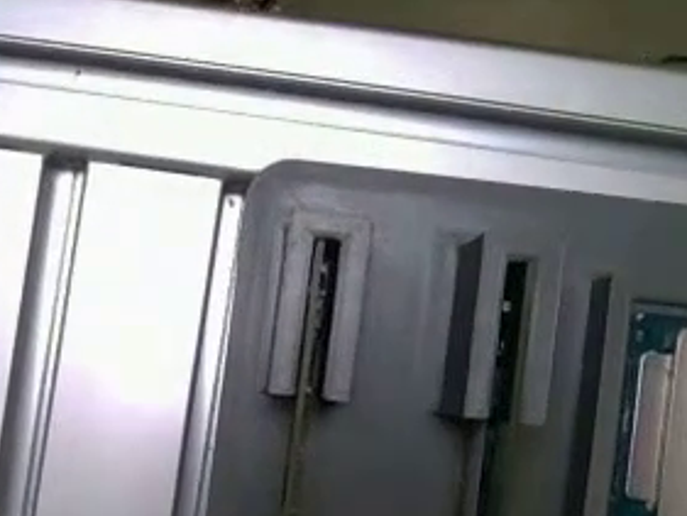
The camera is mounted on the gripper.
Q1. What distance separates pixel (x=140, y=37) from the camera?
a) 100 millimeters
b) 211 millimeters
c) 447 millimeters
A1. b

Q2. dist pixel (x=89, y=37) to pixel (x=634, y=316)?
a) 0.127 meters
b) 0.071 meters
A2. a

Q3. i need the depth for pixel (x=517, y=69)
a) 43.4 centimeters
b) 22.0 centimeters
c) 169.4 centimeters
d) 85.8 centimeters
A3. b

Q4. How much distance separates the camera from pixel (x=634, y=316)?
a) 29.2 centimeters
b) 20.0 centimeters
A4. b

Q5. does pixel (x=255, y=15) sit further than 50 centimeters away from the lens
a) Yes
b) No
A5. b

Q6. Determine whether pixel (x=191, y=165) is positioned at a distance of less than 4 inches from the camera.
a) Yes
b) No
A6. b

